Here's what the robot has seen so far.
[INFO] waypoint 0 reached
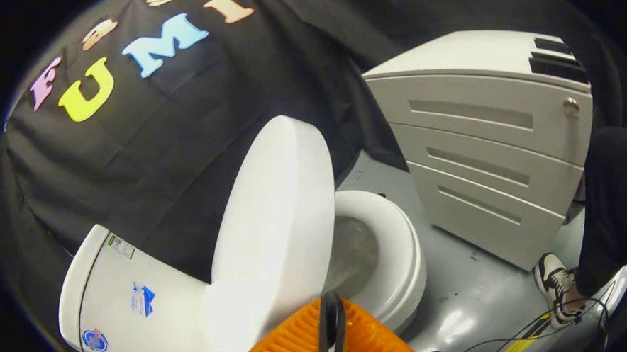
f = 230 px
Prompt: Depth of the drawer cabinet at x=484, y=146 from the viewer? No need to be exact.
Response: Its depth is about 0.29 m.

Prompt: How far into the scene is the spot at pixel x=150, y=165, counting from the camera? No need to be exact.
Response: About 0.84 m.

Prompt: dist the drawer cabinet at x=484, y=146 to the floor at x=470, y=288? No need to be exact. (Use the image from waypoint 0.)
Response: They're about 0.49 m apart.

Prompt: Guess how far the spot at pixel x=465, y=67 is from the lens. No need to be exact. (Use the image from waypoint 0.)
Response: Roughly 0.22 m from the viewpoint.

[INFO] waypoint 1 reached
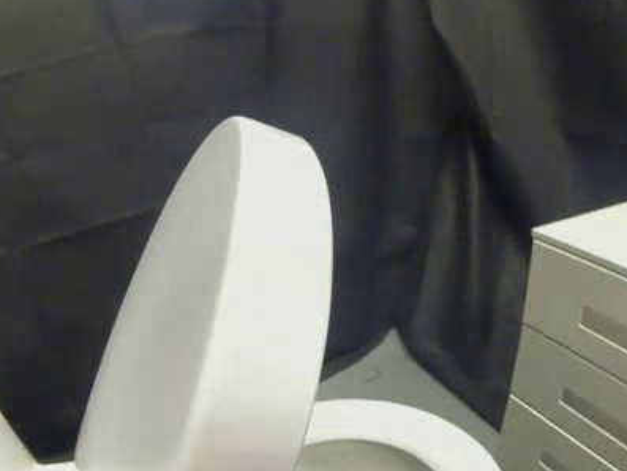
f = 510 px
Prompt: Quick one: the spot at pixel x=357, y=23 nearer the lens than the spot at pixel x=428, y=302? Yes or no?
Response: yes

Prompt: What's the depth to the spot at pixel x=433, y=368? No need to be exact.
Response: Maybe 1.41 m.

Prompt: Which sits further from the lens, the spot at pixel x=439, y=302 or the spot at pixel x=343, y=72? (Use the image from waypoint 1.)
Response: The spot at pixel x=439, y=302 is the farther one.

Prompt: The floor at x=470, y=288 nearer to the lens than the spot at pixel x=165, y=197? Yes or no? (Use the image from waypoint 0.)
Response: yes

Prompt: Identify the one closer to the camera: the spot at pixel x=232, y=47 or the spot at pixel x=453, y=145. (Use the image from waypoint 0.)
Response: That would be the spot at pixel x=453, y=145.

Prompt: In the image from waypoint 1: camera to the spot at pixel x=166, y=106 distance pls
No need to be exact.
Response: The spot at pixel x=166, y=106 sits about 1.04 m away.

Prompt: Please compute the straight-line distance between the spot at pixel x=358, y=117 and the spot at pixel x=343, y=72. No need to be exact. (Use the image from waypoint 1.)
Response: About 0.15 m, straight-line.

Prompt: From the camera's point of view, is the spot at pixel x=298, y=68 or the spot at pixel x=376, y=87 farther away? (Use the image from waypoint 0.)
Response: the spot at pixel x=298, y=68

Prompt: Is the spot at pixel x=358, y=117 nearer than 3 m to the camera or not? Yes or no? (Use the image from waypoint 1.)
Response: yes

